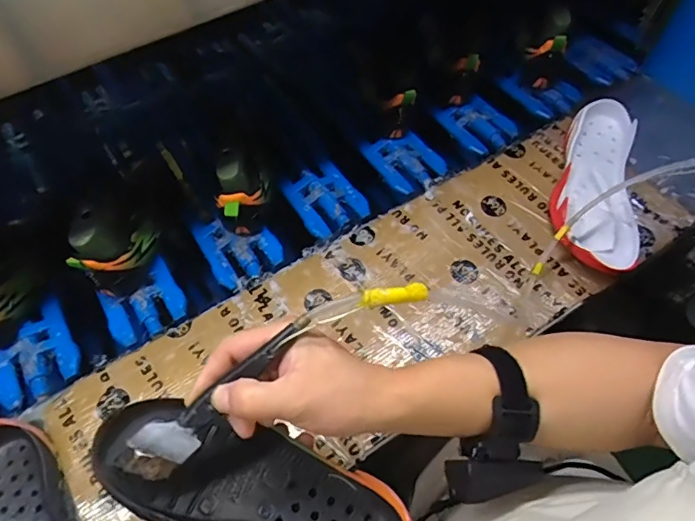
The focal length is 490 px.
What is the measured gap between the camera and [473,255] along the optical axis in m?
0.602

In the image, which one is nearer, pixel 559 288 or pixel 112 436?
pixel 112 436

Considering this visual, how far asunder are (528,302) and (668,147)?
1.089ft

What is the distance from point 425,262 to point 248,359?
0.325m

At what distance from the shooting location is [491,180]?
65.2 cm

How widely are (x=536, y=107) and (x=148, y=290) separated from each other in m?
0.627

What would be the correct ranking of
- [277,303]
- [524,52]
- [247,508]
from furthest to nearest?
[524,52], [277,303], [247,508]

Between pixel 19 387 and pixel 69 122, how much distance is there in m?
0.436

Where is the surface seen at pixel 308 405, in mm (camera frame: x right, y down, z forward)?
(-25, 93, 311)

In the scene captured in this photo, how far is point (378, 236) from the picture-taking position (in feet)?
2.026

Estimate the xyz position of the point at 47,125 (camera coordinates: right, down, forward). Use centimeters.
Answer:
(-45.3, -20.4, 73.9)

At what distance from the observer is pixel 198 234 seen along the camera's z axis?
2.171 ft

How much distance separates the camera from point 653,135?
681 millimetres

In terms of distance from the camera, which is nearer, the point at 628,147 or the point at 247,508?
the point at 247,508

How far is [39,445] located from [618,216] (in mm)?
681

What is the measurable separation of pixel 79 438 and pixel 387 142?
1.781 ft

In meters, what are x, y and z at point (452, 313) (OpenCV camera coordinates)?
(0.121, 0.061, 0.563)

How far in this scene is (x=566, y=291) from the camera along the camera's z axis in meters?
0.571

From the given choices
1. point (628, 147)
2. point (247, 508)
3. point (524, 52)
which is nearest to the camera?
point (247, 508)

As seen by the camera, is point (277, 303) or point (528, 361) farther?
point (277, 303)

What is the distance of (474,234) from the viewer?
0.615 meters

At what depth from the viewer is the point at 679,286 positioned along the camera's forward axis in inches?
26.30

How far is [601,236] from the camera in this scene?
0.577 meters
